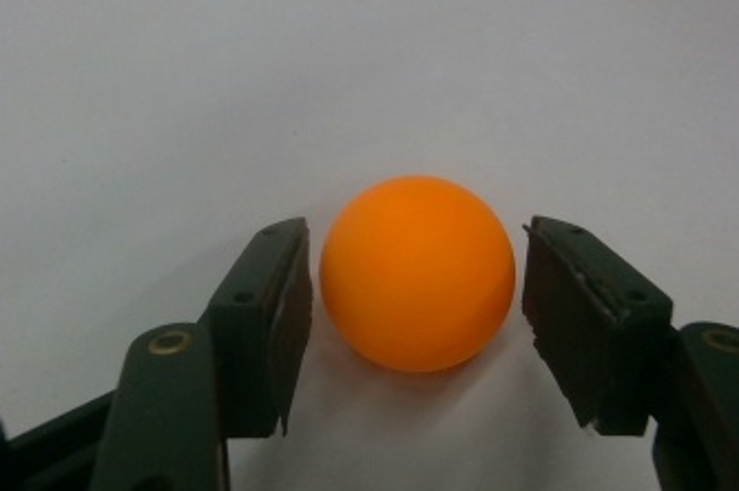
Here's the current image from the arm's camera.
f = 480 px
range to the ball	2.8 inches
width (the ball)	1.3 inches
